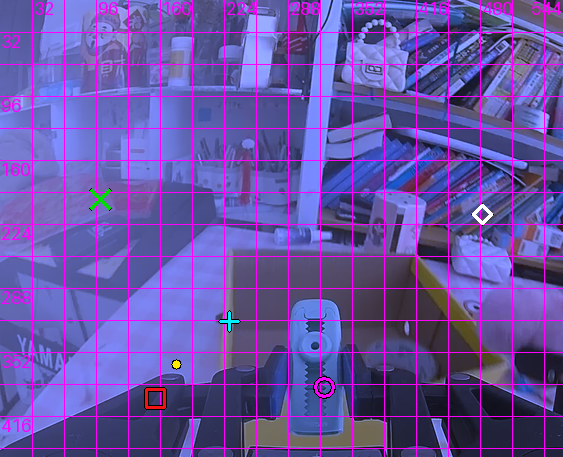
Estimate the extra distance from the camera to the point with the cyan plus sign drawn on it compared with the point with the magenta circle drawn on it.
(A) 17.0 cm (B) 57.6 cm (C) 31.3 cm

(A) 17.0 cm

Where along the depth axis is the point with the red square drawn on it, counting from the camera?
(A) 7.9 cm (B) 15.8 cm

(A) 7.9 cm

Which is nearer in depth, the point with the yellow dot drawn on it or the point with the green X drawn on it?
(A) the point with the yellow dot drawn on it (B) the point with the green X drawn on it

(A) the point with the yellow dot drawn on it

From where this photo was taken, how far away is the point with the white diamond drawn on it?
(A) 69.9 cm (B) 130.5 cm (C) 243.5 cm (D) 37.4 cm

(A) 69.9 cm

